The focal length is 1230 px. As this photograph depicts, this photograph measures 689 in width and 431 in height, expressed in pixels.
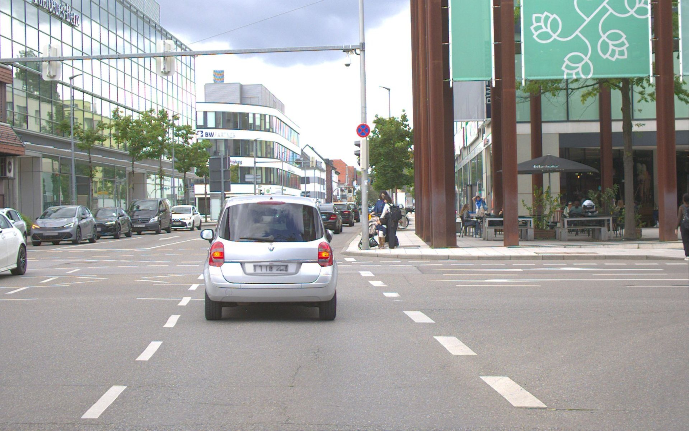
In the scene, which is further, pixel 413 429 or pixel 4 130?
pixel 4 130

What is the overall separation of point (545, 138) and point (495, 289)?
29.5m

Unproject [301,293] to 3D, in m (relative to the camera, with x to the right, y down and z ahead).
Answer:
(-0.48, 0.98, 14.57)

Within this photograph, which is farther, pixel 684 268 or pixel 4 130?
pixel 4 130

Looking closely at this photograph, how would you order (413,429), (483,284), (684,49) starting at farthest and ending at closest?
(684,49)
(483,284)
(413,429)

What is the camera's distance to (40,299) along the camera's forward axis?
1830 cm

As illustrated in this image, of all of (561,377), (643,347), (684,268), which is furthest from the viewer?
(684,268)

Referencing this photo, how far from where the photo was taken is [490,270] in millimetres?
26024

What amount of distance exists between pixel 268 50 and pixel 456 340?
22824 mm

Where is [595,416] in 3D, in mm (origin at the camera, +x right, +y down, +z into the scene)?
(1804, 1449, 8739)

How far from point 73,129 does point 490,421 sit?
196 feet

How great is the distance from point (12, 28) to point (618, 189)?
32076mm

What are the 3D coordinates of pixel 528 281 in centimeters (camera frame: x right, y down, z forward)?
(341, 128, 2247)

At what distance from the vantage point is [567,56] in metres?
34.3

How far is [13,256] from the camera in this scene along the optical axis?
24.6m

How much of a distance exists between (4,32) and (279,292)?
51659 millimetres

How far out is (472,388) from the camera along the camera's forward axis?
9839 mm

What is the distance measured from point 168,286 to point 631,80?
2625 cm

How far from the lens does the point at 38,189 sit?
7022 cm

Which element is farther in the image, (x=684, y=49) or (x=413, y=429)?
(x=684, y=49)

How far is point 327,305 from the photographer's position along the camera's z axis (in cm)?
1512

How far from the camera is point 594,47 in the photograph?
34.3m

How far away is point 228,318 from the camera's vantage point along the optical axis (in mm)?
14908
